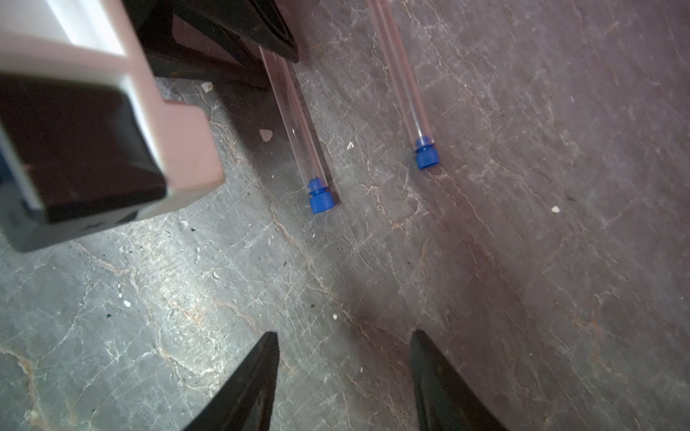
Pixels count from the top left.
Before approaching the blue stopper at (427, 154), the arm must first move 0.062 metres to the right and 0.044 metres up.
In the gripper's forward direction, the gap from the tips to the blue stopper at (427, 154) measures 0.116 metres.
